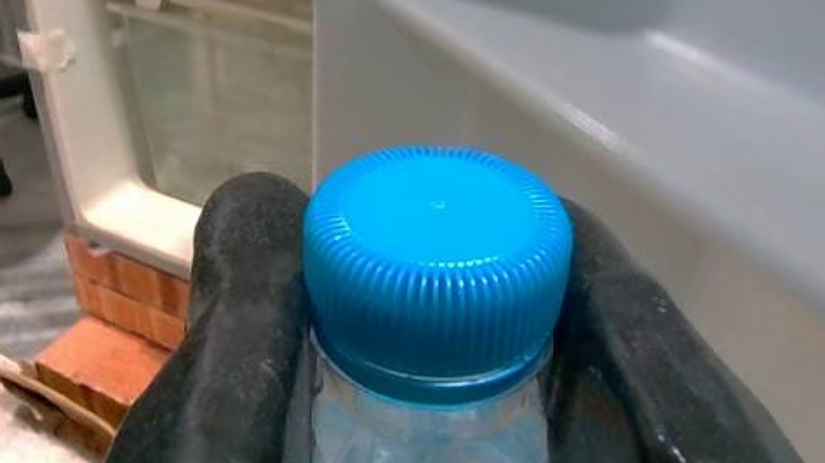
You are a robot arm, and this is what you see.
Question: How wide should I open the fingers to get around the blue cap (mm)? Just the number.
Answer: 27

